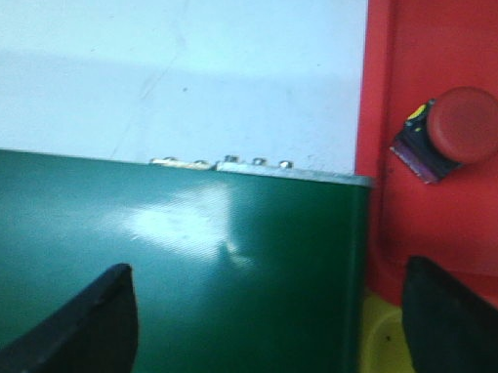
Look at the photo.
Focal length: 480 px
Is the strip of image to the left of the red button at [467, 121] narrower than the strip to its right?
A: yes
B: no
B

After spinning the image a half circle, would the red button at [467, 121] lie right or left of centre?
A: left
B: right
A

